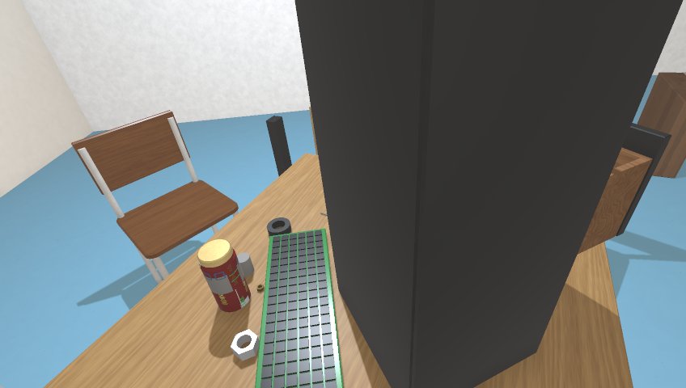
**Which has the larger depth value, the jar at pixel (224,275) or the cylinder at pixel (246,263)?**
cylinder

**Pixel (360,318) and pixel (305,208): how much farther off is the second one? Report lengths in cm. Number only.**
33.4

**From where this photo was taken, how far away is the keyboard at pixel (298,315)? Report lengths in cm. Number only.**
58.9

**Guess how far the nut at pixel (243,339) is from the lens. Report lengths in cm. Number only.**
56.8

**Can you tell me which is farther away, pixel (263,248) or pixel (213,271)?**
pixel (263,248)

